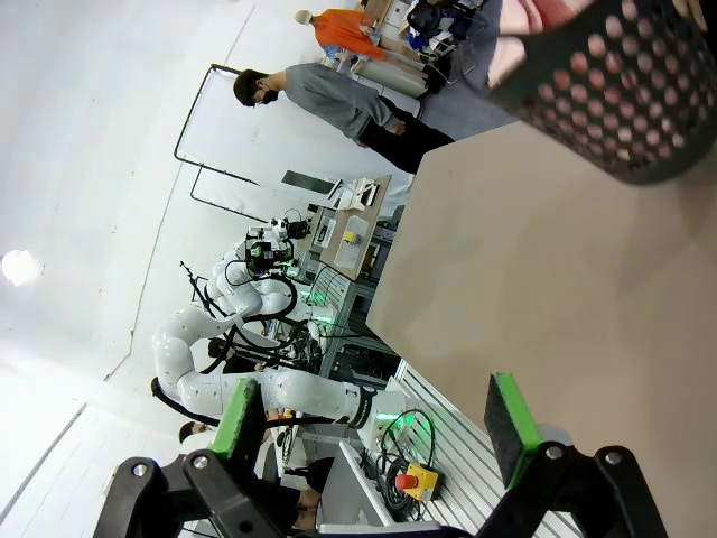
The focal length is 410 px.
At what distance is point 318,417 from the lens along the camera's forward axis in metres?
1.099

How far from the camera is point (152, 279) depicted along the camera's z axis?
3823 mm

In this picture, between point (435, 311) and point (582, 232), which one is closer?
point (582, 232)

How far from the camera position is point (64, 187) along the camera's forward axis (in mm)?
3314

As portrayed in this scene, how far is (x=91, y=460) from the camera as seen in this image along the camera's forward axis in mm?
2602

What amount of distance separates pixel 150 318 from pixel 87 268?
887 millimetres

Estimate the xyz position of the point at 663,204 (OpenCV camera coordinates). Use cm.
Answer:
(38.9, -9.1, 41.4)

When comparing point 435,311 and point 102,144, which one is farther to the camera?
point 102,144

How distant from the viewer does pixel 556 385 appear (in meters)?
0.512

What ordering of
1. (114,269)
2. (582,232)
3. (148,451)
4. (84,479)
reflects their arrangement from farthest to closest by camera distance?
1. (114,269)
2. (148,451)
3. (84,479)
4. (582,232)

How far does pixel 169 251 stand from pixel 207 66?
1.925 meters

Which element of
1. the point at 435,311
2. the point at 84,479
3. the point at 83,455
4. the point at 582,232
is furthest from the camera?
the point at 83,455

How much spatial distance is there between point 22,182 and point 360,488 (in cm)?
439.9

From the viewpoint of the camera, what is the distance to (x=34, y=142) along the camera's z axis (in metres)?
3.074

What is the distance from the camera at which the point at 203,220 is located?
3.846 metres

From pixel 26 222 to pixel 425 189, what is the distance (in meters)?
4.285

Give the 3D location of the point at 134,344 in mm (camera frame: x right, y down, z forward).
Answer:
(-2467, 753, 3912)

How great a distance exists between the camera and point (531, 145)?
0.738 m

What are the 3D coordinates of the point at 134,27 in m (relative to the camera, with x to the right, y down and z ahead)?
(-2.330, -2.555, 3.153)

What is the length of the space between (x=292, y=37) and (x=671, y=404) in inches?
172.02

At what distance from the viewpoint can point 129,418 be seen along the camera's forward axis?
11.052 ft

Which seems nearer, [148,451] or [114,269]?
[148,451]

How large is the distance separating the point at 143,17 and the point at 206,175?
6.286 feet
